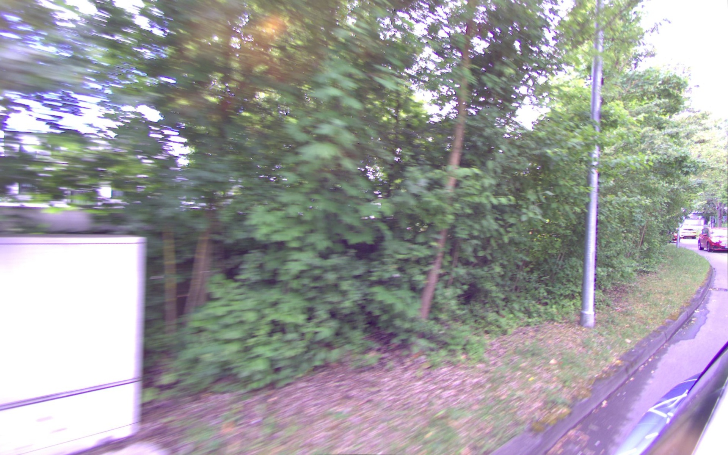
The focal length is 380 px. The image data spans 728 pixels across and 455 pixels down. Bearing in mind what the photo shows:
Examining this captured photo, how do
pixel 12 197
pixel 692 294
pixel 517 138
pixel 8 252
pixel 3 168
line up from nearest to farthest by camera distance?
pixel 8 252 → pixel 3 168 → pixel 12 197 → pixel 517 138 → pixel 692 294

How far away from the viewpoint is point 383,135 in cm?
384

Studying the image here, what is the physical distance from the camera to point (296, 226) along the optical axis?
295 centimetres

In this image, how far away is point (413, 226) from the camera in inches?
142

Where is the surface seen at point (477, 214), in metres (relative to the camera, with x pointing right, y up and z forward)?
(1.36, 0.10, 4.35)

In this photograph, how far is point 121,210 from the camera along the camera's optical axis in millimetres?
2693

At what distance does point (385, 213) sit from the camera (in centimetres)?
304

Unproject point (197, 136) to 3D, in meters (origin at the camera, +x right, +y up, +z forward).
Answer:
(-1.30, 0.67, 3.03)

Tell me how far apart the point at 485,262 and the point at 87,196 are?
14.8 ft

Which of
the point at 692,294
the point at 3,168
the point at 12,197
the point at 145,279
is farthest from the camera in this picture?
the point at 692,294

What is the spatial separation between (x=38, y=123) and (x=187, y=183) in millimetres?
922

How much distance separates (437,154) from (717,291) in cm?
996

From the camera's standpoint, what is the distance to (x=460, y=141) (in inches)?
147

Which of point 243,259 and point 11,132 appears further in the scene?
point 243,259

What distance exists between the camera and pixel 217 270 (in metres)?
3.25

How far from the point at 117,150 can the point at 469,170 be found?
8.95 feet

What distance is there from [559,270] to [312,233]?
15.3 ft

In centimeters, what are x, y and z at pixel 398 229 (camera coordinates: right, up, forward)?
(38, -6, 369)

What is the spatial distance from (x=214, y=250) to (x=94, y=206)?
0.92 m

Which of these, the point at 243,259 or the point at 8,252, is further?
the point at 243,259

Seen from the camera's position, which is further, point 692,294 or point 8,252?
point 692,294

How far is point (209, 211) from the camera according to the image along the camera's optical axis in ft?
10.3

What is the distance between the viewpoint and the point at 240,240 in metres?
3.17
